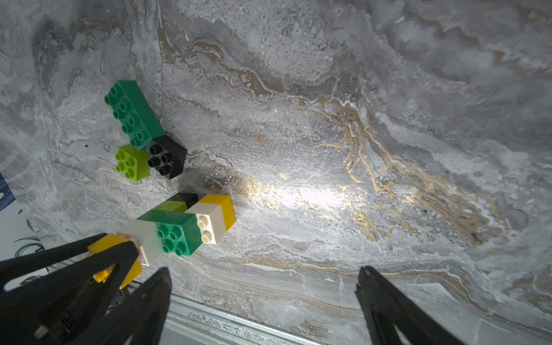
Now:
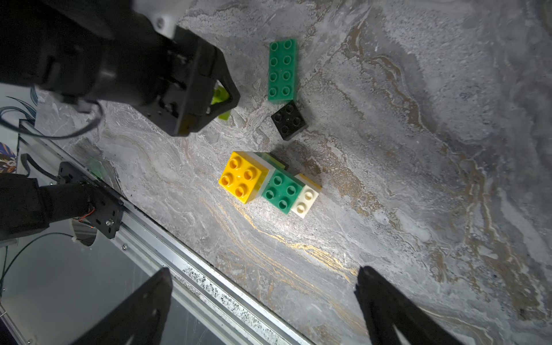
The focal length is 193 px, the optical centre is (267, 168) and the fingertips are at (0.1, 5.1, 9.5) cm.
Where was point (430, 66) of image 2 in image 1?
[238, 22]
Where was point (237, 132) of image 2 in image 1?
[147, 186]
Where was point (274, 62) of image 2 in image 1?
[117, 115]
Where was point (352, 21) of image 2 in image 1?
[153, 23]
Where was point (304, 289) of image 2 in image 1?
[273, 295]
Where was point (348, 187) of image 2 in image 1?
[250, 189]
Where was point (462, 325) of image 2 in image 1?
[421, 274]
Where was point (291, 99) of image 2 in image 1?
[150, 140]
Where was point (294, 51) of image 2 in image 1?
[125, 92]
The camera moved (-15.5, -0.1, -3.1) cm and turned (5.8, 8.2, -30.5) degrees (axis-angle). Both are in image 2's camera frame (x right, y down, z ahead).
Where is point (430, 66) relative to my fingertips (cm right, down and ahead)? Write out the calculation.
Match in image 1: (238, 22)
Lens distortion: small
With the camera's turn undone = (238, 22) rotated by (-5.8, -8.2, 30.5) degrees = (283, 48)
Parallax in x = 283 − 430 = -147 px
Pixels from centre = 283 − 267 = 16 px
Depth = (focal length × move right − pixels from centre × move ahead) / parallax = (193 × (-15.5) − 16 × (-3.1)) / (-147) = (-2991.5 − (-49.6)) / (-147) = -2941.9 / (-147) = 20.0 cm
Right of the camera ≈ 16.9 cm
Down from the camera ≈ -9.8 cm
Offset = (right, down, depth) − fingertips = (16.9, -9.8, 20.0) − (0.1, 5.1, 9.5) = (16.8, -14.9, 10.5) cm
If I closed now, would that point be between the fingertips? no
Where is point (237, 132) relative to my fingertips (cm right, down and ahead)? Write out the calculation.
Match in image 1: (147, 186)
Lens distortion: small
With the camera's turn undone = (147, 186) rotated by (-5.8, -8.2, 30.5) degrees = (109, 130)
Parallax in x = 109 − 237 = -128 px
Pixels from centre = 109 − 267 = -158 px
Depth = (focal length × move right − pixels from centre × move ahead) / parallax = (193 × (-15.5) − (-158) × (-3.1)) / (-128) = (-2991.5 − 489.8) / (-128) = -3481.3 / (-128) = 27.2 cm
Right of the camera ≈ -4.3 cm
Down from the camera ≈ -4.7 cm
Offset = (right, down, depth) − fingertips = (-4.3, -4.7, 27.2) − (0.1, 5.1, 9.5) = (-4.4, -9.8, 17.7) cm
If I closed now, would that point be between the fingertips? no
